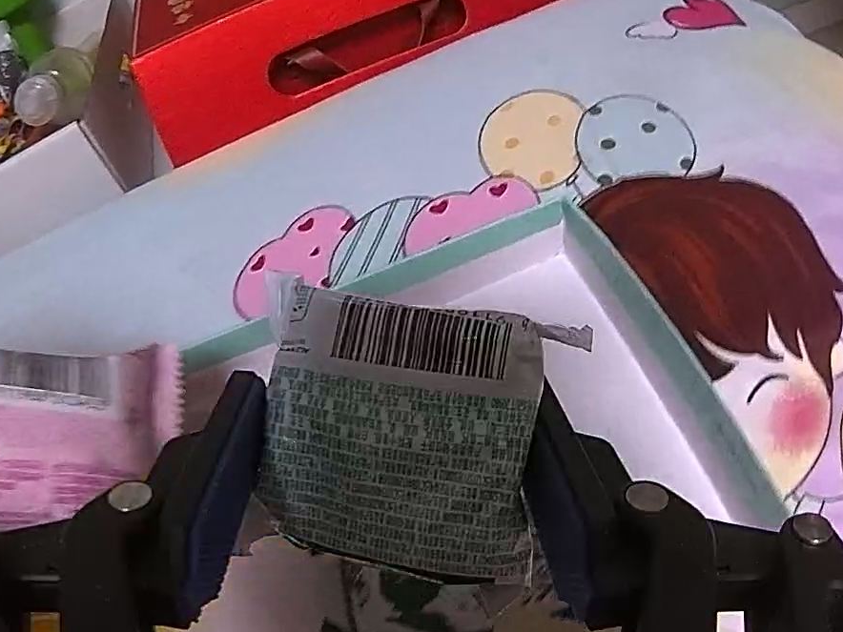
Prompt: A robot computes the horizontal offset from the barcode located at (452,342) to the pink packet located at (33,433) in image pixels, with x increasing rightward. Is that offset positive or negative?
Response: negative

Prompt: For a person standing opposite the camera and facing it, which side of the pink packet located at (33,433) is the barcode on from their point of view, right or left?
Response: left

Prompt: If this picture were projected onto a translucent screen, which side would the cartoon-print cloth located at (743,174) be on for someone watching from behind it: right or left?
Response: left

